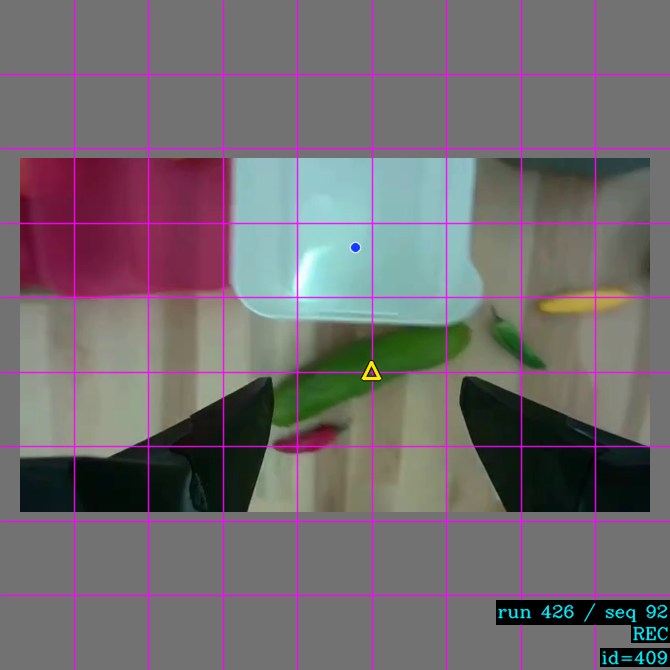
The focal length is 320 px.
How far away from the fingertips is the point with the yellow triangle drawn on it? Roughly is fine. 11 centimetres.
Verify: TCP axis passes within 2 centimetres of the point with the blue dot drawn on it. No.
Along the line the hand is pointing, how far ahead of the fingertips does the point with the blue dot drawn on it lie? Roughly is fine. 16 centimetres.
